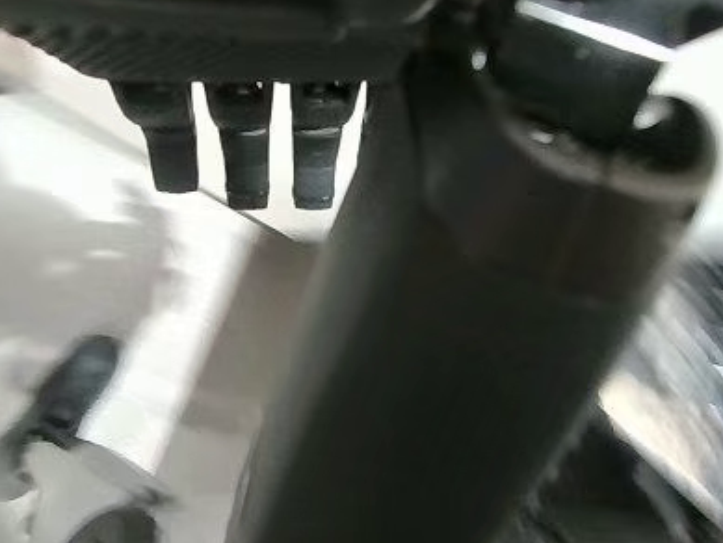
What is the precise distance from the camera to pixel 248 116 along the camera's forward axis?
12.7 cm

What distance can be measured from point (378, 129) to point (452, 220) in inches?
0.55

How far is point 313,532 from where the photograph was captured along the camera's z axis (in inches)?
3.07

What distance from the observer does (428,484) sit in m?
0.07

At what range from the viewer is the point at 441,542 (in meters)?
0.07

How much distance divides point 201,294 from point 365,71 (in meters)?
0.76

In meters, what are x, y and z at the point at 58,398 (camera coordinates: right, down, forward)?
(-0.327, 0.138, 0.587)

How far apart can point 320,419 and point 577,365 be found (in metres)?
0.03

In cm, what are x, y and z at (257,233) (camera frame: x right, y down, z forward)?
(-15.9, -5.5, 83.5)

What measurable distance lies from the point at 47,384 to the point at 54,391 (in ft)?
0.07

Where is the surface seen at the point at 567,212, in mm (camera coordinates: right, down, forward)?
(17, -5, 49)

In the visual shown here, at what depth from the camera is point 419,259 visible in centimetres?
5.5

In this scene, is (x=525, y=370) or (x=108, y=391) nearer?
(x=525, y=370)

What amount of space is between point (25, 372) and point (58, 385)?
72 mm

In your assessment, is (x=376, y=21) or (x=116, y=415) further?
(x=116, y=415)

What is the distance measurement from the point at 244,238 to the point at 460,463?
779 millimetres

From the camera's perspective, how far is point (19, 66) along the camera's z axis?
1.421 ft

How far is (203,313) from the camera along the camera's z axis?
79.0 centimetres

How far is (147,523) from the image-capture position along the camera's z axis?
0.32 m

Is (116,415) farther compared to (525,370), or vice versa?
(116,415)

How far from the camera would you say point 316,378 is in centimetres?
6.8
